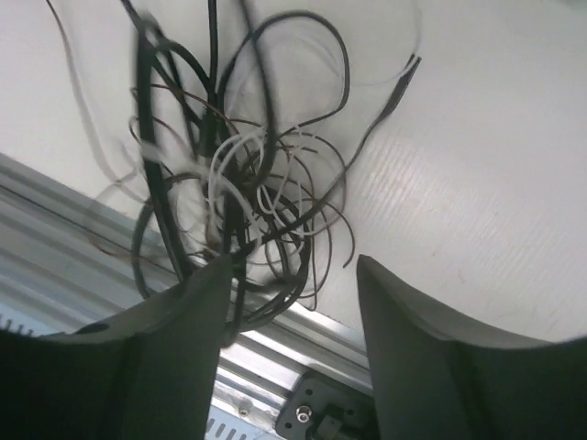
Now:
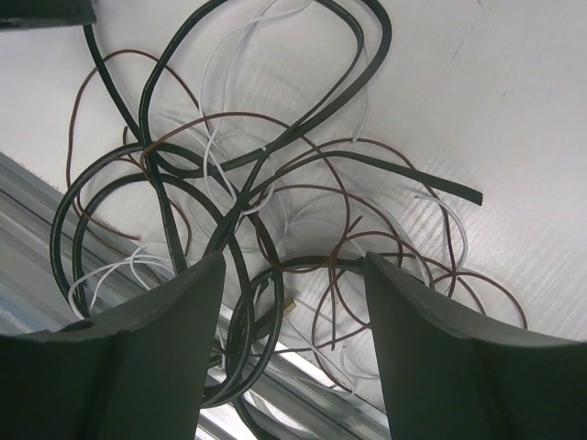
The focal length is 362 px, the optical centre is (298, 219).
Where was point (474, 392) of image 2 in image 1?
on the gripper
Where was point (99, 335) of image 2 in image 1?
on the gripper
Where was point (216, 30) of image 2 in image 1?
out of view
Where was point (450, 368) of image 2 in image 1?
on the gripper
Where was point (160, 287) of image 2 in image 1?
on the gripper
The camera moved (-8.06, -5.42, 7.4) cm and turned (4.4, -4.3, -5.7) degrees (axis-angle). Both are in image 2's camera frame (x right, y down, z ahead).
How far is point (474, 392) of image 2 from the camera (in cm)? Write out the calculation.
Match in image 1: it moves with the camera, so can't triangulate
Depth by eye ≈ 5.9 cm
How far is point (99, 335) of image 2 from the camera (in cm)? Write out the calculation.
Match in image 1: it moves with the camera, so can't triangulate
Depth by eye ≈ 6.6 cm
